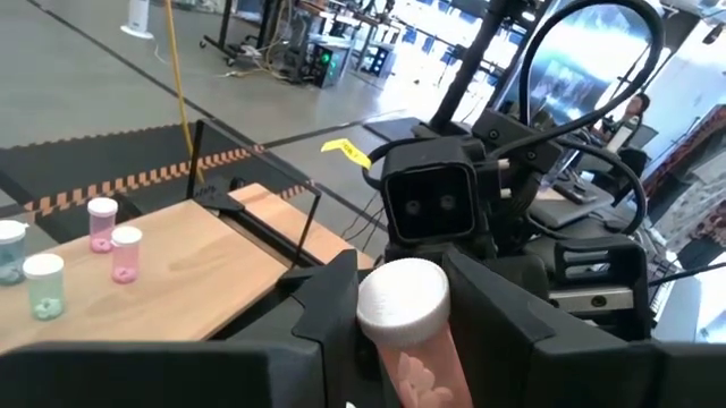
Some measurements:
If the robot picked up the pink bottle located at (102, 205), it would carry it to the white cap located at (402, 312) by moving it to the right in the frame.
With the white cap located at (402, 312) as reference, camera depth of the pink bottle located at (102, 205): farther.
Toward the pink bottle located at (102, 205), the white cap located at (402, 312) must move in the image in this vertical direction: up.
